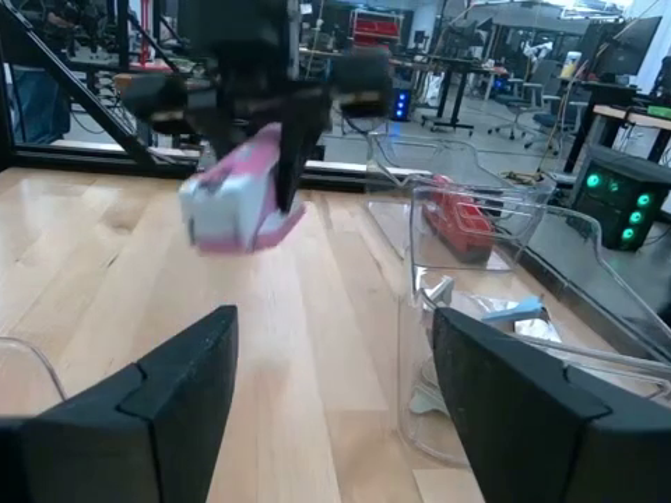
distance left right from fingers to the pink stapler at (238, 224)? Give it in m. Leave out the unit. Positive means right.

-0.044

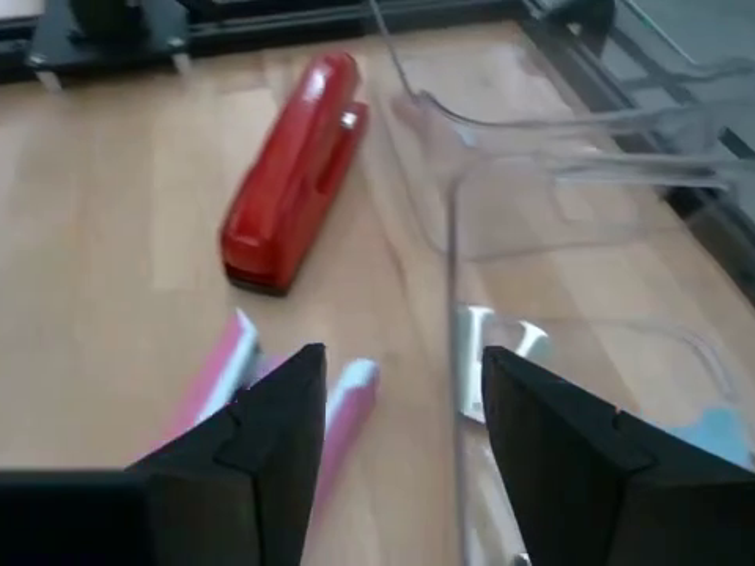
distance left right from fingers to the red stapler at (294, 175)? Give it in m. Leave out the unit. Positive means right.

-0.048

